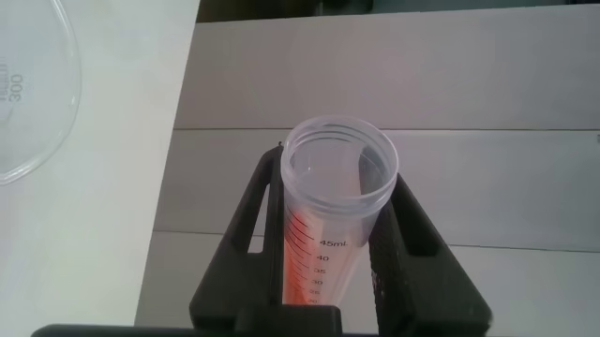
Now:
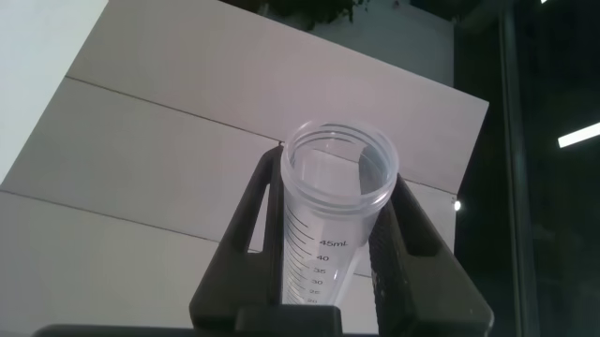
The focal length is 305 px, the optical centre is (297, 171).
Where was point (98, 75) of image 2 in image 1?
[199, 120]
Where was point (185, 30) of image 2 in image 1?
[254, 56]
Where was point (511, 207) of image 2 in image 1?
out of view
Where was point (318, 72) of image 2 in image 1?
[387, 48]
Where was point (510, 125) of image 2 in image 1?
out of view
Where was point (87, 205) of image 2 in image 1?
[218, 229]
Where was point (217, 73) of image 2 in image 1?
[292, 84]
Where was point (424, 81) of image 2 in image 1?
[516, 13]
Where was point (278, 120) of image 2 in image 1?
[360, 109]
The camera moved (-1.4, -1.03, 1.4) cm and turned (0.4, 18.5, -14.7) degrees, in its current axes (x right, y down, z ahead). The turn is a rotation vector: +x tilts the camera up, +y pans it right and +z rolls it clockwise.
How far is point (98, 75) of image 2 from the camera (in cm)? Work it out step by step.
Same point in image 1: (199, 120)
Lens distortion: small
Corrected for the turn = (199, 120) rotated by (-0.4, -18.5, 14.7) degrees = (95, 73)
Parallax in x = 95 − 98 = -3 px, too small to triangulate
Depth by eye ≈ 99.5 cm
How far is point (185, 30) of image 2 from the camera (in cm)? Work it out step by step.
Same point in image 1: (254, 56)
Lens distortion: small
Corrected for the turn = (254, 56) rotated by (-0.4, -18.5, 14.7) degrees = (181, 27)
Parallax in x = 181 − 185 = -4 px, too small to triangulate
Depth by eye ≈ 103.8 cm
